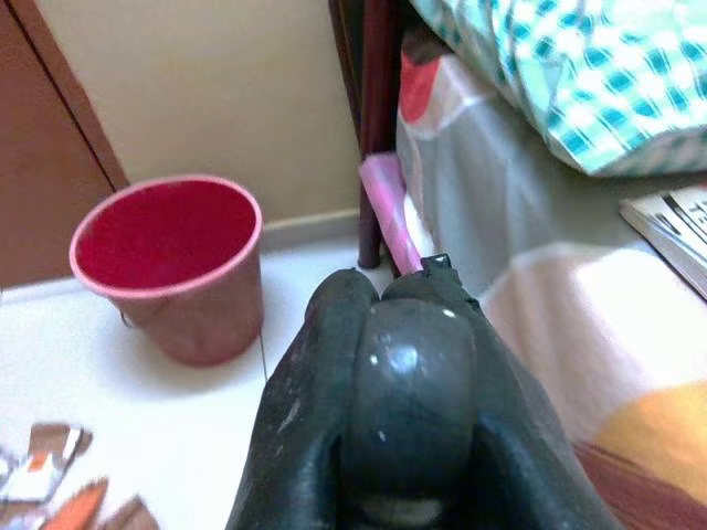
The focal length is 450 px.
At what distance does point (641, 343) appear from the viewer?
294mm

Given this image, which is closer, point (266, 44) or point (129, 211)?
point (266, 44)

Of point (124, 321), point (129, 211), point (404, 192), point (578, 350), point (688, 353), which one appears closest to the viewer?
point (688, 353)

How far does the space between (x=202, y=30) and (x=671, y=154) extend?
0.644 m

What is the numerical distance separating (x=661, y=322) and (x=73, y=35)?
0.798 m

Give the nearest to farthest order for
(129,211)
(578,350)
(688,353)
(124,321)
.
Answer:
1. (688,353)
2. (578,350)
3. (129,211)
4. (124,321)

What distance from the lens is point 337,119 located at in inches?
33.10

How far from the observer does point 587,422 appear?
12.72 inches

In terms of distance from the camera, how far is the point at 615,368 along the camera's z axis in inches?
11.77

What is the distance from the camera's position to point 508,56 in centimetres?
38.0

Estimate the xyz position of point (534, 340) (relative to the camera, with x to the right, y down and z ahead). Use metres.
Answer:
(0.150, 0.067, 0.379)

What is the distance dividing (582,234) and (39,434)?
88.5 centimetres

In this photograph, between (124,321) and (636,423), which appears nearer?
(636,423)

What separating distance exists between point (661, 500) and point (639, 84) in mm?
261

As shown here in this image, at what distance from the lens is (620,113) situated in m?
0.292

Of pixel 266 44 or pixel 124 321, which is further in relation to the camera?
pixel 124 321

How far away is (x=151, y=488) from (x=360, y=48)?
77.4cm

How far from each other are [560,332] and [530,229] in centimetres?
8.8

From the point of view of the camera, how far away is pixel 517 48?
36.8cm

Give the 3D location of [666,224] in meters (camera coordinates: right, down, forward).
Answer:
(0.229, -0.026, 0.333)

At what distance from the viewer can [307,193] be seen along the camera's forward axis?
0.948 meters

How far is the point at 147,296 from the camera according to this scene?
659 millimetres

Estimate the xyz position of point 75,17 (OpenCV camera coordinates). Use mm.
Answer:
(-393, -343, 644)
